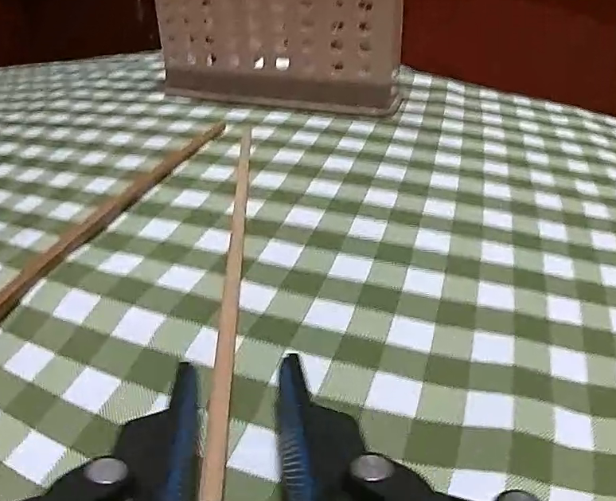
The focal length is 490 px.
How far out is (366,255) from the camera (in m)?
0.20

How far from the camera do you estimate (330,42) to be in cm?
30.0

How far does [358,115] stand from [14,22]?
0.87m

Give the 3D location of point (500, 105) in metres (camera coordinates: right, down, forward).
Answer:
(0.156, -0.113, 0.356)

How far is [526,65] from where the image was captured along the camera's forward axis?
23.22 inches

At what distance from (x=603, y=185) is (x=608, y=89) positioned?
0.43 meters

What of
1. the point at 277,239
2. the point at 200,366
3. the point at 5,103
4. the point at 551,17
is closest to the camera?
the point at 200,366

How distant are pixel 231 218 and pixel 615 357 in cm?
16.9

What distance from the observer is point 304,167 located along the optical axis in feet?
0.85

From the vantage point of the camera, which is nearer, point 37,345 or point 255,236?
point 37,345

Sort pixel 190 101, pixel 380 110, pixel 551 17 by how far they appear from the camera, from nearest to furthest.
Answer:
pixel 380 110, pixel 190 101, pixel 551 17

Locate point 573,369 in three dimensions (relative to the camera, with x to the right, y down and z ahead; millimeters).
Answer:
(91, 39, 144)

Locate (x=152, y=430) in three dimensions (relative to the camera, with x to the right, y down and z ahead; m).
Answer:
(-0.031, 0.037, 0.091)

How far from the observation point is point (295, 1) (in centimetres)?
28.8

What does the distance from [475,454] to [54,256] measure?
0.566 feet

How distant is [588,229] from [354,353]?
0.481 ft

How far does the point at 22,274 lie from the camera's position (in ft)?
0.56

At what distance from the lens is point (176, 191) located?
237 millimetres

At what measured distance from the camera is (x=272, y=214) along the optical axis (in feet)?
0.72

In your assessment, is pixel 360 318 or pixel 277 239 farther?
pixel 277 239

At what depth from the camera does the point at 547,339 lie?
15.6 cm

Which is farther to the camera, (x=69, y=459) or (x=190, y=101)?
(x=190, y=101)

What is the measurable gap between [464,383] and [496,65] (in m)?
0.59
